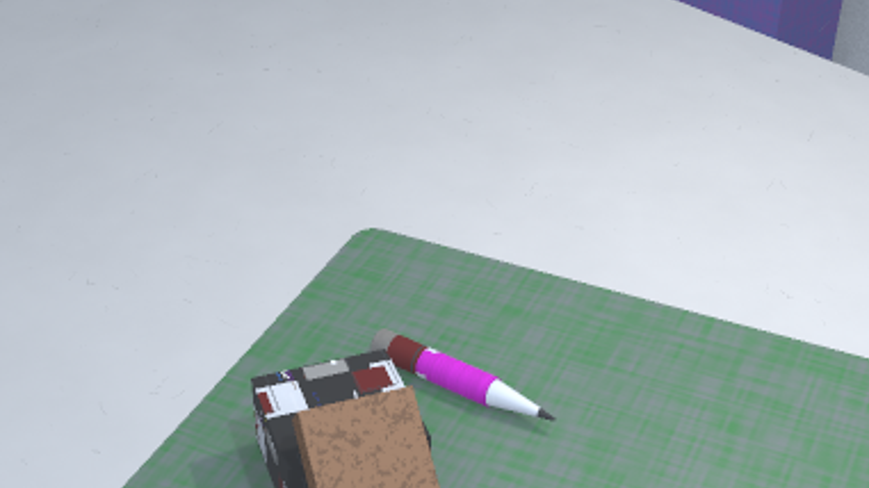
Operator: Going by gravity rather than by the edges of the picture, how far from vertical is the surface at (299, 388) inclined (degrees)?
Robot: 90 deg
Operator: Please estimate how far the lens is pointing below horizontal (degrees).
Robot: 34 deg
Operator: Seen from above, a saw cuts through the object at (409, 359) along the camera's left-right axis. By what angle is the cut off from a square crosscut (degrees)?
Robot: 55 deg
